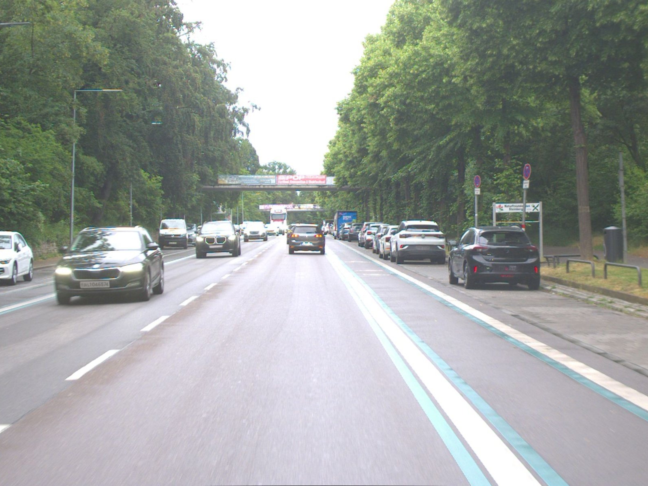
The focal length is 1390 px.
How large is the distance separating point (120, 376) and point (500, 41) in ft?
73.6

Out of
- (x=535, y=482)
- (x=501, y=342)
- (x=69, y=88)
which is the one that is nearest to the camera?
(x=535, y=482)

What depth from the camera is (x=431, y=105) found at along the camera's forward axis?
56.7 metres

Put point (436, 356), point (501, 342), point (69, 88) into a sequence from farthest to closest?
point (69, 88), point (501, 342), point (436, 356)

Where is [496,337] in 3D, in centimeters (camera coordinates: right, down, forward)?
(233, 127, 1870)

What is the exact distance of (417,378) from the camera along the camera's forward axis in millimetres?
13668

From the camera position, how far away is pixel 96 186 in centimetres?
7918

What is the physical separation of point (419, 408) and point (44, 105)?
177ft

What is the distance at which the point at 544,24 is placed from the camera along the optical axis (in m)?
37.0

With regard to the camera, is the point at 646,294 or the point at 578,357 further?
the point at 646,294

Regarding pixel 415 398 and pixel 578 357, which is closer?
pixel 415 398

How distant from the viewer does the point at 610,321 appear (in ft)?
72.1

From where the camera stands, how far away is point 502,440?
9.84m

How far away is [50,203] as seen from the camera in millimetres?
61002

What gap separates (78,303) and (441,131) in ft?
122

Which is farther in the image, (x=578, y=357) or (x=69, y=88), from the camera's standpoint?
(x=69, y=88)

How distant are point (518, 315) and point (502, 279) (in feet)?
27.8

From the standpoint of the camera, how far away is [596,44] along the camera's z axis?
33425 mm

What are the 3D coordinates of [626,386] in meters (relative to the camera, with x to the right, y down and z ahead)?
(2.88, 1.36, 13.25)

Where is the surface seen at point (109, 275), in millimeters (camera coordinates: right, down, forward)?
(-4134, 627, 26756)

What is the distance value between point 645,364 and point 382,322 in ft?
19.9

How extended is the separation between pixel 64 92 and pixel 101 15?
30.7 feet

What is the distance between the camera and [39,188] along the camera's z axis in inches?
2099
